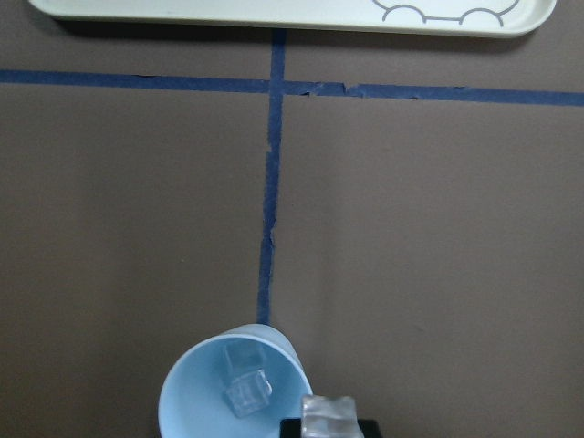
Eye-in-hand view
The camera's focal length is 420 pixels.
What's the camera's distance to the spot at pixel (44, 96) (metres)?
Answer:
0.304 metres
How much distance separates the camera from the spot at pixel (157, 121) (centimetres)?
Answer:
30.1 centimetres
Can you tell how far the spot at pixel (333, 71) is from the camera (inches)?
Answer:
11.8 inches
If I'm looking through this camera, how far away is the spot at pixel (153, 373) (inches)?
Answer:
11.5 inches
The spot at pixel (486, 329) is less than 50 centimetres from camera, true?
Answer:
yes
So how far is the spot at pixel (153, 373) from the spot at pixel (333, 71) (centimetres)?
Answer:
24.6 centimetres
